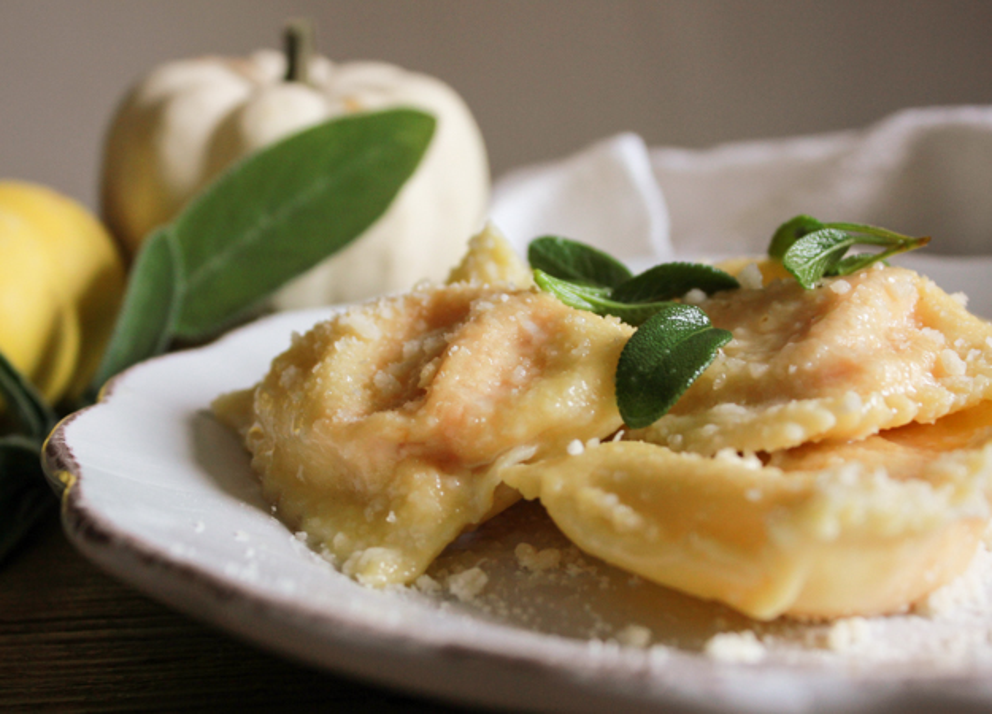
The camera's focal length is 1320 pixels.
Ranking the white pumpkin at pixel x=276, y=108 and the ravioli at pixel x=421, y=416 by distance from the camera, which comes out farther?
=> the white pumpkin
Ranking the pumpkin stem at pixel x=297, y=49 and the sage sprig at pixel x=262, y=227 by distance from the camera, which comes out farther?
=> the pumpkin stem
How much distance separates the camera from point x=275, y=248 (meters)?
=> 0.269 meters
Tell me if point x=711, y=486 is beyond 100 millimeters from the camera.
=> yes
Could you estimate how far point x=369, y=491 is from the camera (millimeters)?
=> 188 millimeters
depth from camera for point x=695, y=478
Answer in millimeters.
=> 172 millimeters
